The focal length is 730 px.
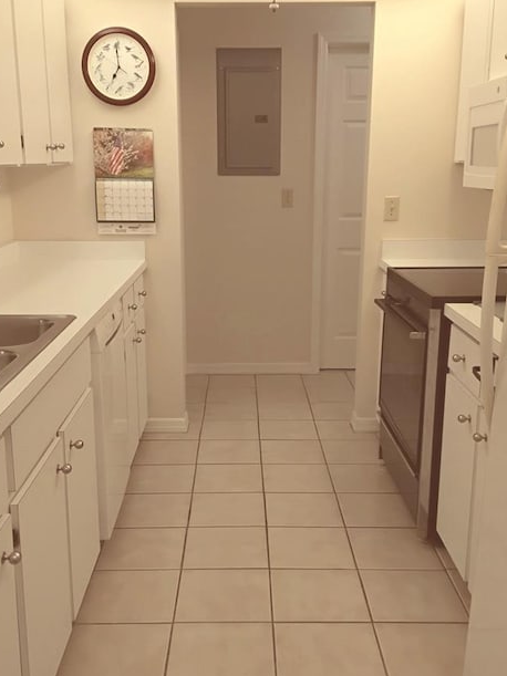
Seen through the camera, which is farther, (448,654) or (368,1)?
(368,1)

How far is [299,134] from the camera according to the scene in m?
4.62

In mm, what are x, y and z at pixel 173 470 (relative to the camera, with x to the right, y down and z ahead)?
(-379, 627, 3419)

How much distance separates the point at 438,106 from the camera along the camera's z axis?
3.55 metres

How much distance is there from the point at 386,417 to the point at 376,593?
1023 millimetres

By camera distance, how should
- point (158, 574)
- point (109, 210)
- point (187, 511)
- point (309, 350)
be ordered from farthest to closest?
1. point (309, 350)
2. point (109, 210)
3. point (187, 511)
4. point (158, 574)

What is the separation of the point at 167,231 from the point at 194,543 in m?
1.62

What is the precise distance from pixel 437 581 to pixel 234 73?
10.6 feet

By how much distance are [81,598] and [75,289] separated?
3.88 ft

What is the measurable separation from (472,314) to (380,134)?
1.54m

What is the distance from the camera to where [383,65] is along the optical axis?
351 cm

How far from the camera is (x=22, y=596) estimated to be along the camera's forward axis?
1.57 metres

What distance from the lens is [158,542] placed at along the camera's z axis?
2766mm

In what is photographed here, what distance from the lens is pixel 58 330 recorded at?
2099 mm

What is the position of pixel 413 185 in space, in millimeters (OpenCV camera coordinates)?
(784, -748, 3631)

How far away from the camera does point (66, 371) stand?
202 centimetres

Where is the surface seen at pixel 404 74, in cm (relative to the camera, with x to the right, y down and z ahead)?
(71, -125, 352)

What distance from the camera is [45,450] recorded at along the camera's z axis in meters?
1.79

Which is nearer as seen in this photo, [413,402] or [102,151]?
[413,402]

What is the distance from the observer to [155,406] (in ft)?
12.8

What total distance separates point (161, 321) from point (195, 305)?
42.6 inches

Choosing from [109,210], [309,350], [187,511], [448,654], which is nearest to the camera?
[448,654]
